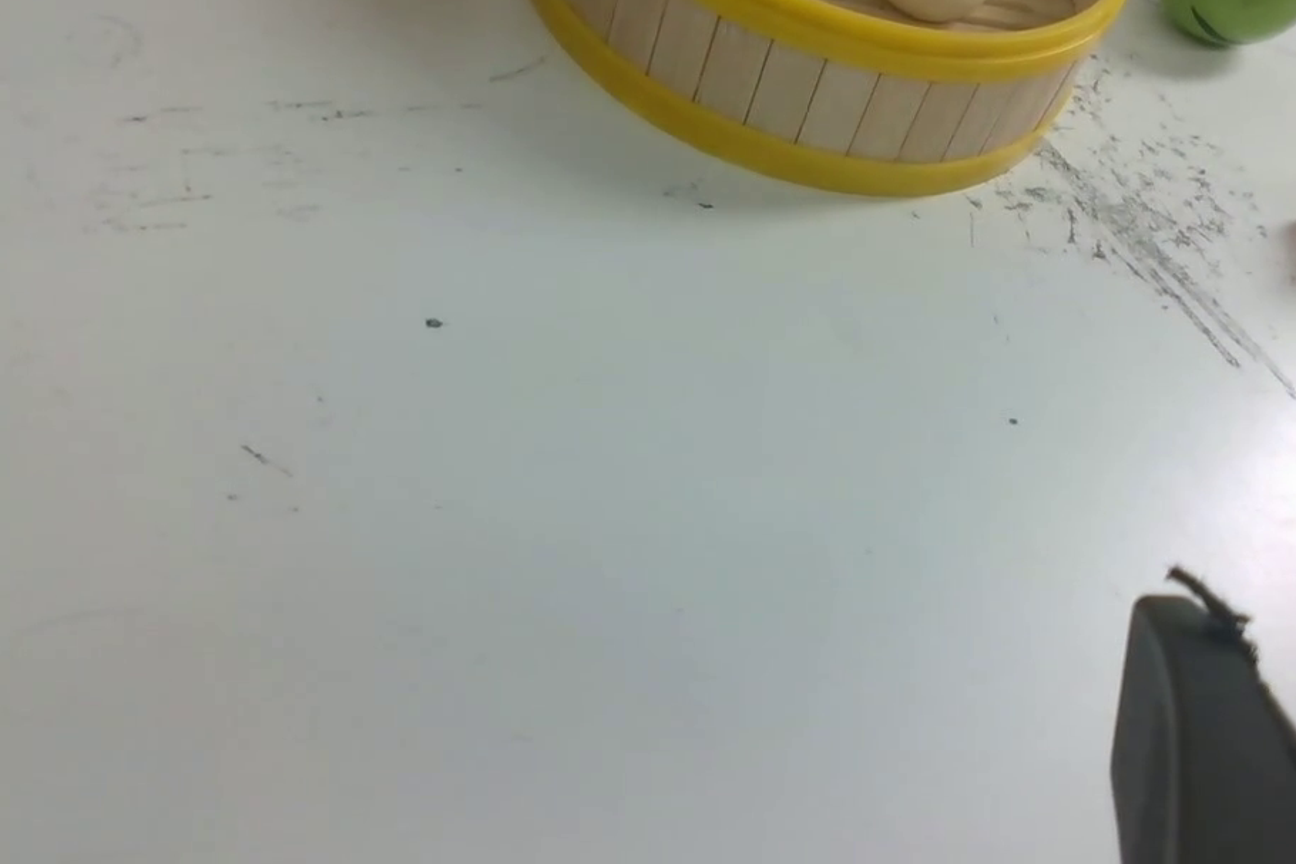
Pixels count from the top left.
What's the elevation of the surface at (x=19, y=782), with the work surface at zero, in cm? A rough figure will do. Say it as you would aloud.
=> zero centimetres
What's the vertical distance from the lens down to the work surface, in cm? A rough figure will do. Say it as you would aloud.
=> twenty-nine centimetres
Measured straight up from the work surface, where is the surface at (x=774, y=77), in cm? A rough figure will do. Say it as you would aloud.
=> four centimetres
